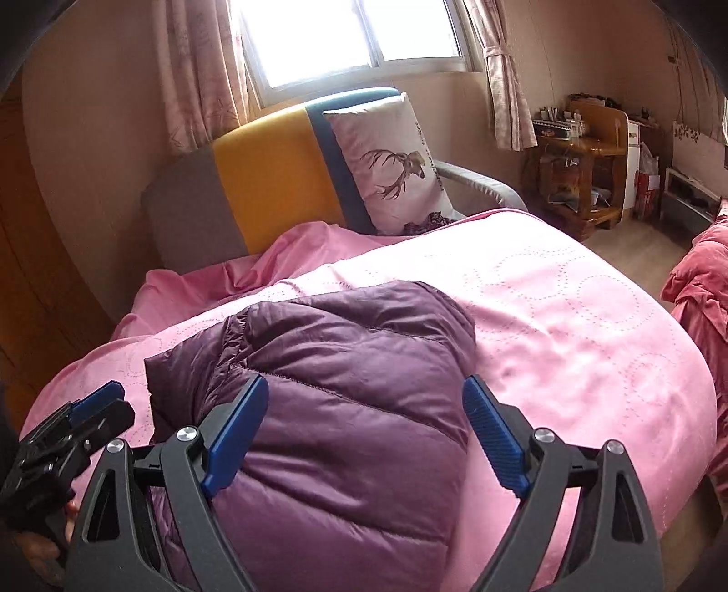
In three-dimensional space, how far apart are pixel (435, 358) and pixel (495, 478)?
approx. 0.111 metres
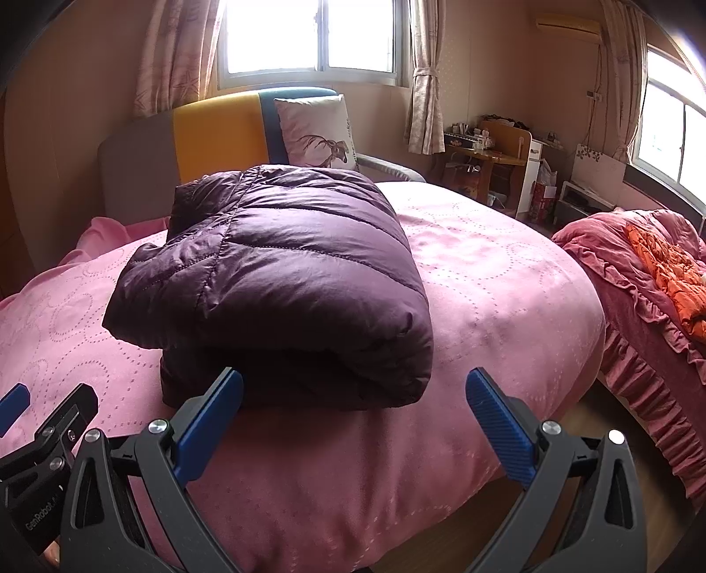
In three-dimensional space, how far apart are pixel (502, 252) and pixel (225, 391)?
approx. 0.402 metres
